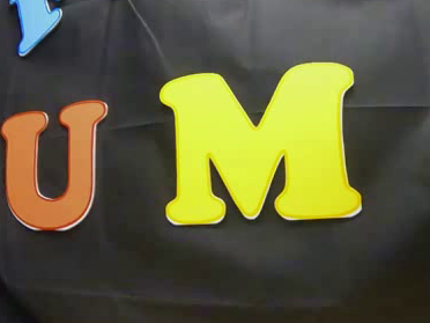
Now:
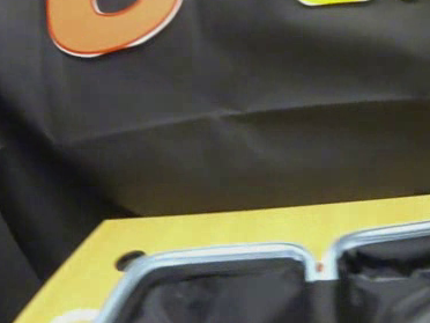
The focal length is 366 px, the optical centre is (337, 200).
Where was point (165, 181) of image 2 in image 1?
out of view
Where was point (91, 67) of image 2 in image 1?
[34, 237]
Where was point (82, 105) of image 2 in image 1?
[29, 263]
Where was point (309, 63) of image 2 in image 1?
[175, 269]
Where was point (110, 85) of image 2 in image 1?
[47, 254]
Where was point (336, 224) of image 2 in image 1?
out of view
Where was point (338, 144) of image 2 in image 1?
out of view
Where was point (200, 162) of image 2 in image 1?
out of view
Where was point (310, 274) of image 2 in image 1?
out of view
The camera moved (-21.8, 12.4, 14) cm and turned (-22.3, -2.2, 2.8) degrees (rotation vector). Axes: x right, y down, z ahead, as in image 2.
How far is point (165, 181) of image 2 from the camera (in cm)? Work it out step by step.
Match in image 1: out of view, so can't triangulate
Depth ≈ 54.1 cm
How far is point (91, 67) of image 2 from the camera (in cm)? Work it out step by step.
Match in image 1: (34, 237)
Lens distortion: too large to triangulate
Depth ≈ 44.5 cm
